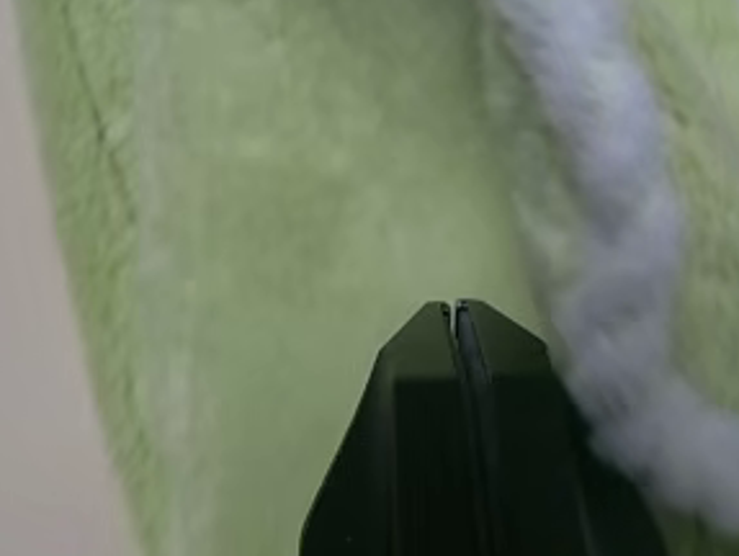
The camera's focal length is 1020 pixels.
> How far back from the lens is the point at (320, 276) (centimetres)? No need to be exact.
About 14 centimetres.
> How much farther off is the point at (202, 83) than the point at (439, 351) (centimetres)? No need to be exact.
About 4 centimetres.
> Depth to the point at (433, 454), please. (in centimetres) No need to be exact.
About 9 centimetres.
